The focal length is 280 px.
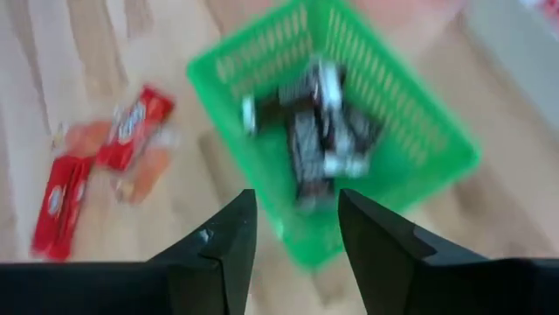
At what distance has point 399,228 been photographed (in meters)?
0.07

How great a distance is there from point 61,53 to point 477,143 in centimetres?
38.8

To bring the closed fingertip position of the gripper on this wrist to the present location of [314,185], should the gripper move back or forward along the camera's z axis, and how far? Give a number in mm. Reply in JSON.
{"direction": "forward", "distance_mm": 91}

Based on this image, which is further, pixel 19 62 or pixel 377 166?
pixel 19 62

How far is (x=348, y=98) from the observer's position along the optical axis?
22.0 cm

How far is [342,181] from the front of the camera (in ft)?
0.68

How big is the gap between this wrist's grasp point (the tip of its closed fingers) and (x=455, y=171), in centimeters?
8.9

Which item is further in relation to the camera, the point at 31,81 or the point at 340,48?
the point at 31,81

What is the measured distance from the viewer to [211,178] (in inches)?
8.94

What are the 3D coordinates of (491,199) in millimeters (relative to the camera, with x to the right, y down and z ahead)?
(143, 29, 189)

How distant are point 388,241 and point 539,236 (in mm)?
179

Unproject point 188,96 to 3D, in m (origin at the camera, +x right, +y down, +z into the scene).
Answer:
(-0.079, -0.052, 0.250)

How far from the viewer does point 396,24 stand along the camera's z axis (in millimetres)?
234

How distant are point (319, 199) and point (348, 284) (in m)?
0.06

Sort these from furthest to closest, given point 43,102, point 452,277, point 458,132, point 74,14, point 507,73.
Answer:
point 74,14, point 43,102, point 507,73, point 458,132, point 452,277

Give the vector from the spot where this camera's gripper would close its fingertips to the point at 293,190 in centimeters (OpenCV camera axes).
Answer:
(0.1, 0.6, 10.1)

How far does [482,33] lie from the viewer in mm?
205

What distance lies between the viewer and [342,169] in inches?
7.14

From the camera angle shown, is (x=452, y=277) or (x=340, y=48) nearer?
(x=452, y=277)

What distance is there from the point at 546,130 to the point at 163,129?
0.29 meters

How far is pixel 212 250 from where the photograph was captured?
6.2 centimetres

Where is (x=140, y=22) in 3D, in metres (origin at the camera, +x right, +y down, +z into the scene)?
(-0.138, -0.134, 0.283)

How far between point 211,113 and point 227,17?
0.449 ft

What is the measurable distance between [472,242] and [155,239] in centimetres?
22.6

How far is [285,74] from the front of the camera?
235 mm

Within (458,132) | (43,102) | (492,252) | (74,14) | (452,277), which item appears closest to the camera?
(452,277)

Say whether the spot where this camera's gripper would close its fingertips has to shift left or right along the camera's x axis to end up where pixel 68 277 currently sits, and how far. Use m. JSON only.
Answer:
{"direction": "left", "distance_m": 0.037}
